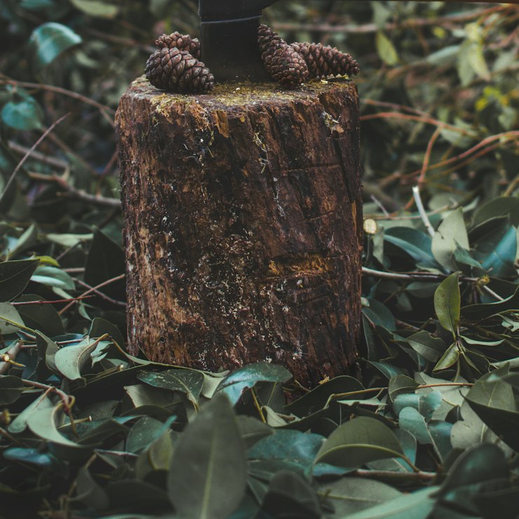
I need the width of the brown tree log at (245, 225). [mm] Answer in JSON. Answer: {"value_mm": 199}
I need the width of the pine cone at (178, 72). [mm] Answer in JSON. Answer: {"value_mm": 36}
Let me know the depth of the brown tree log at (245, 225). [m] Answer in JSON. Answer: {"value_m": 0.914}
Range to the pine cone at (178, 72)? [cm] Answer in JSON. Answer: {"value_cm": 94.0}
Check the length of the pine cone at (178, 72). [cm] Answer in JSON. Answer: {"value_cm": 6.0}
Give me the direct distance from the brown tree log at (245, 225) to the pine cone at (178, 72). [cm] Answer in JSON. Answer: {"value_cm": 14.4}
